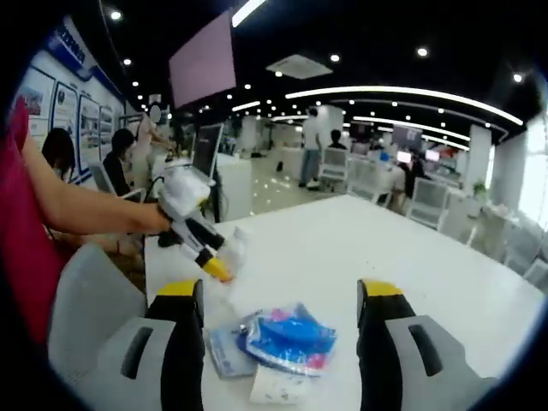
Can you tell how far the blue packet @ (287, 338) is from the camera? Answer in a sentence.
The blue packet @ (287, 338) lies at roughly 0.23 m from the camera.
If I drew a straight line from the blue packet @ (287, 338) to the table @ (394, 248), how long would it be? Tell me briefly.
Straight-line distance, the blue packet @ (287, 338) to the table @ (394, 248): 0.56 m.
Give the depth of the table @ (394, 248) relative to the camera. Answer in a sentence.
Measured from the camera, the table @ (394, 248) is 0.58 m away.
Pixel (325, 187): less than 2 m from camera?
no
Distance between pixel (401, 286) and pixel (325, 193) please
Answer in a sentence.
The vector from pixel (401, 286) to pixel (325, 193) has a length of 3.14 m.
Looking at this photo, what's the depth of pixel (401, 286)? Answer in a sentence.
Along the camera's viewing axis, pixel (401, 286) is 0.39 m out.
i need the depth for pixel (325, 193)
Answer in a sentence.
Pixel (325, 193) is at a depth of 3.45 m.
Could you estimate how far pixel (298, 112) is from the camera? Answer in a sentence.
Judging by eye, pixel (298, 112) is 5.04 m from the camera.
